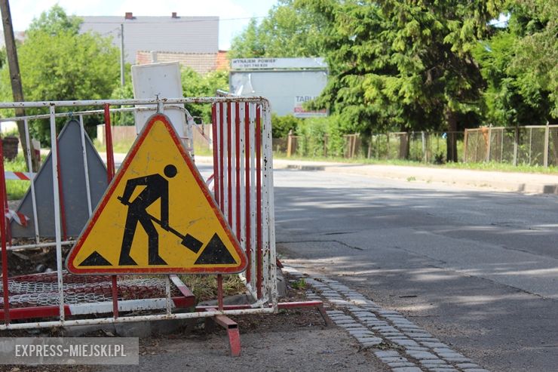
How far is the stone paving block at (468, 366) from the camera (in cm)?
874.2
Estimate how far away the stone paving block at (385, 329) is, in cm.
1039.7
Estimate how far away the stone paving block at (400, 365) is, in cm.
858.9
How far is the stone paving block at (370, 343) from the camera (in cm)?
942.3
